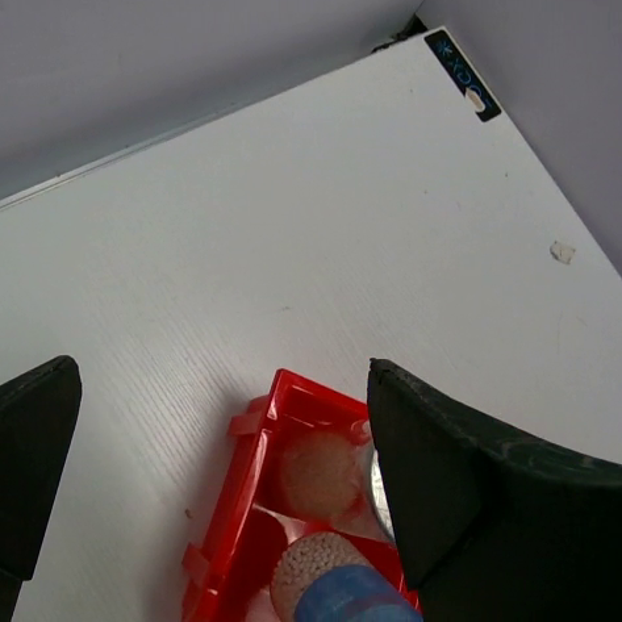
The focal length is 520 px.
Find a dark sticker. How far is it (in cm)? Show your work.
Pixel: (441, 44)
Endpoints: (434, 33), (493, 118)
Size in pixels = √((493 − 434)² + (118 − 33)²) = 103 px
Actual size ≈ 11.0 cm
Depth = focal length × actual size ÷ size in pixels = 520 × 11.0 ÷ 103 = 55.5 cm
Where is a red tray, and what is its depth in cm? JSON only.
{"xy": [218, 562], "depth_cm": 27.5}
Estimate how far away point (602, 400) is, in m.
0.477
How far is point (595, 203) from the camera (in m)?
0.526
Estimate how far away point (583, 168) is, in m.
0.520
